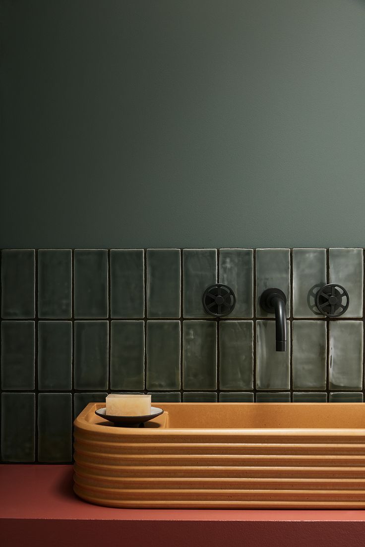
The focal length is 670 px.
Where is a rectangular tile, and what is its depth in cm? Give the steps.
Position in the image: (271, 358)
Edge pixels: (266, 321), (274, 389)
Span in pixels = √((274 - 266)² + (389 - 321)²) = 68 px
True span ≈ 13.9 cm
Depth = focal length × true span / span in pixels = 670 × 13.9 / 68 = 137.0 cm
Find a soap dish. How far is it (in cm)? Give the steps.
Position in the image: (128, 418)
Edge pixels: (95, 413), (162, 413)
Span in pixels = 162 - 95 = 67 px
True span ≈ 11.7 cm
Depth = focal length × true span / span in pixels = 670 × 11.7 / 67 = 117.0 cm
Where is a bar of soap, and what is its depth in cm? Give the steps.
Position in the image: (128, 405)
Edge pixels: (106, 404), (151, 405)
Span in pixels = √((151 - 106)² + (405 - 404)²) = 45 px
True span ≈ 7.8 cm
Depth = focal length × true span / span in pixels = 670 × 7.8 / 45 = 116.1 cm
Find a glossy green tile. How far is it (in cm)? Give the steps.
Position in the image: (200, 355)
Edge pixels: (199, 321), (200, 389)
Span in pixels = √((200 - 199)² + (389 - 321)²) = 68 px
True span ≈ 13.8 cm
Depth = focal length × true span / span in pixels = 670 × 13.8 / 68 = 136.0 cm
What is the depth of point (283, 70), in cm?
137.9
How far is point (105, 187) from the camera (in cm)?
137.5
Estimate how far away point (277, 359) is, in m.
1.353
